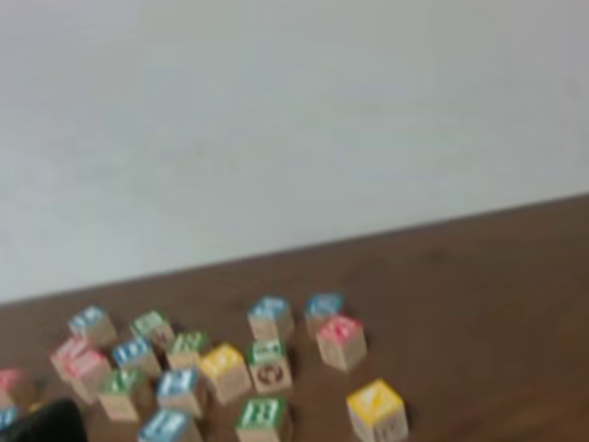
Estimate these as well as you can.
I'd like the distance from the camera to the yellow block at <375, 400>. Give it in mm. It's 356 mm away.
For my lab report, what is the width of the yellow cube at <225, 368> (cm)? That'd be about 3.1 cm.
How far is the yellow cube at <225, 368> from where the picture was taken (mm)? Approximately 422 mm.
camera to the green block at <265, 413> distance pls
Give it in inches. Depth: 14.5 in.
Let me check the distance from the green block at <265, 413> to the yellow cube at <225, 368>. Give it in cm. Looks like 7.0 cm.
